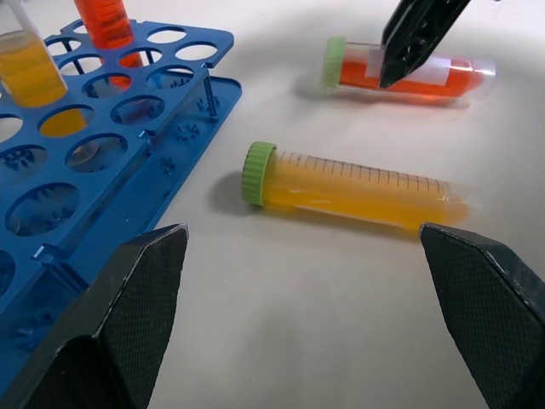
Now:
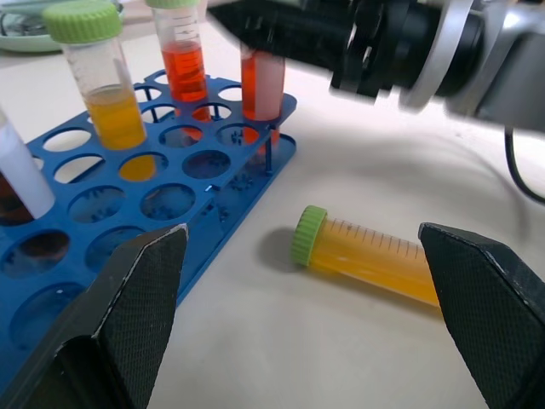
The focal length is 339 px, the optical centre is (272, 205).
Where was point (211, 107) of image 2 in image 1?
[143, 54]
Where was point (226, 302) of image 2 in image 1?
hidden
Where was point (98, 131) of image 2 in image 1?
[9, 90]
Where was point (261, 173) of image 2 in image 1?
[206, 120]
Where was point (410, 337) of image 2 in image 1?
[372, 260]
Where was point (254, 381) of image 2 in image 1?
[216, 325]
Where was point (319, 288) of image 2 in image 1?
[277, 226]
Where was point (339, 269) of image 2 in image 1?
[294, 203]
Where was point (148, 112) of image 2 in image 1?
[70, 64]
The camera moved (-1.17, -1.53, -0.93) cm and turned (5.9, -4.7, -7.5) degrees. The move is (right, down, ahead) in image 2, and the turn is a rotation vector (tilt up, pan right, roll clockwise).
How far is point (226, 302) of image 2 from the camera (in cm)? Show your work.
Match in image 1: hidden, so can't triangulate
Depth: about 17.9 cm
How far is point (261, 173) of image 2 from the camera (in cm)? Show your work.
Match in image 1: (206, 120)
Lens distortion: small
Without the rotation = (206, 120) rotated by (-5.9, 4.7, 7.5) degrees = (244, 151)
Shift in y = 151 - 173 = -22 px
Pixels from centre = 151 - 205 = -54 px
Depth = (focal length * move down - pixels from centre * move ahead) / shift = (339 * (-1.53) - (-54) * (-0.93)) / (-22) = (-518.67 - 50.22) / (-22) = -568.89 / (-22) = 25.9 cm
